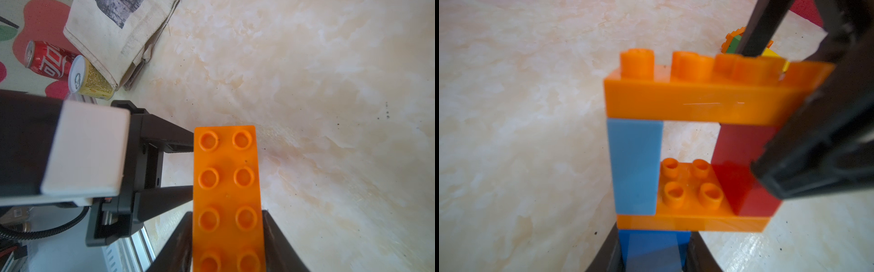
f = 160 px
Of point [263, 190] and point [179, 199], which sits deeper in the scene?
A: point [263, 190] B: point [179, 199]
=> A
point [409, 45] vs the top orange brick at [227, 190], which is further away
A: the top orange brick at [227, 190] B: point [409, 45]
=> B
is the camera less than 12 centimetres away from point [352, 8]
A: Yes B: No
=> B
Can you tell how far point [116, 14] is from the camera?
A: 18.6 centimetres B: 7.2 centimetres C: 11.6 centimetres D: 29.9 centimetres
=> D
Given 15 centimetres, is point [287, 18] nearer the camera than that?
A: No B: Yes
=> A
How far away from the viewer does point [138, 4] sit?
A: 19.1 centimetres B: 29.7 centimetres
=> B
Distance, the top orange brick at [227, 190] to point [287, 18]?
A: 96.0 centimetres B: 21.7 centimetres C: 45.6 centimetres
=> B
